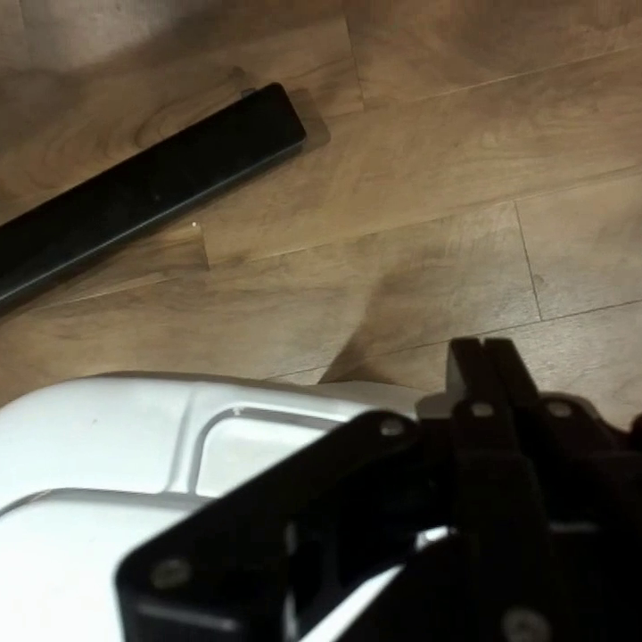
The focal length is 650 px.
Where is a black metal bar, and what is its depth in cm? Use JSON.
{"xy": [144, 193], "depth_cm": 77.4}
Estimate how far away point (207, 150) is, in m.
0.77
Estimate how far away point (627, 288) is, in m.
0.80
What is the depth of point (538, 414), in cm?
12.8
